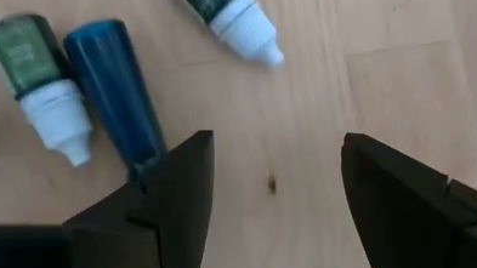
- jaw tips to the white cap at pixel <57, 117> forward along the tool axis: 1.0 cm.
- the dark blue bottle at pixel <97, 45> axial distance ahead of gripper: 1.6 cm.
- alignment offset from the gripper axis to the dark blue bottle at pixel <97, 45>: Left 5.2 cm; up 2.4 cm.
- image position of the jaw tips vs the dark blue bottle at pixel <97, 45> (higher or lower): Lower.
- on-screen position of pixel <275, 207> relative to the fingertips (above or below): Below.
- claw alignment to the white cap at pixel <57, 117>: Left 6.5 cm; up 0.4 cm.
